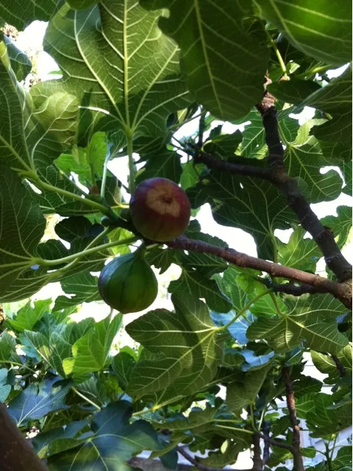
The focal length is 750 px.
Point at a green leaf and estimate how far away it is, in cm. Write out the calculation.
Position in the image: (175, 348)
Opposite edges: (140, 396), (200, 301)
Apparent size = sqrt((200 - 140)^2 + (396 - 301)^2) = 112 px
Physical size ≈ 9.7 cm
Depth = focal length * physical size / apparent size = 750 * 9.7 / 112 = 65.0 cm
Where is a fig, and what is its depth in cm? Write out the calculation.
Position in the image: (160, 210)
Opposite edges: (147, 179), (172, 240)
Apparent size = sqrt((172 - 147)^2 + (240 - 179)^2) = 66 px
Physical size ≈ 4.6 cm
Depth = focal length * physical size / apparent size = 750 * 4.6 / 66 = 52.3 cm
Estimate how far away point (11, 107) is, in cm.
51.8
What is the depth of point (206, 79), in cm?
44.8
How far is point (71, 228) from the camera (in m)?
0.62
